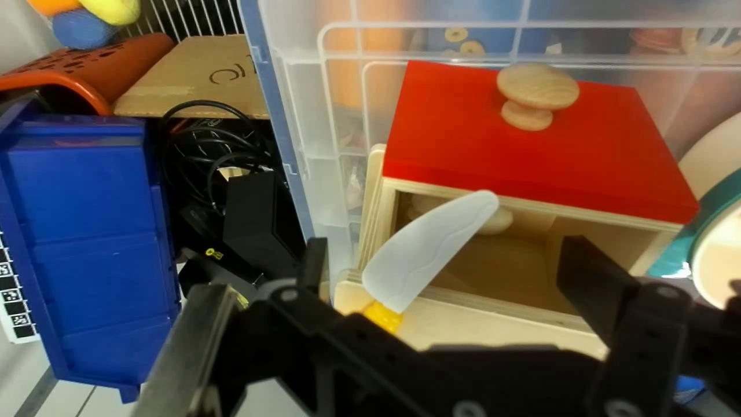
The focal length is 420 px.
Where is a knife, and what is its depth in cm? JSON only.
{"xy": [428, 249], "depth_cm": 16.8}
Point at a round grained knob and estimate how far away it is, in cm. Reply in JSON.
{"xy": [535, 87], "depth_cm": 16.9}
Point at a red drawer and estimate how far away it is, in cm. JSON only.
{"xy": [475, 145], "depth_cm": 17.3}
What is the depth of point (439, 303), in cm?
19.7
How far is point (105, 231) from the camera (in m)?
0.447
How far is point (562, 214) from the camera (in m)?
0.160
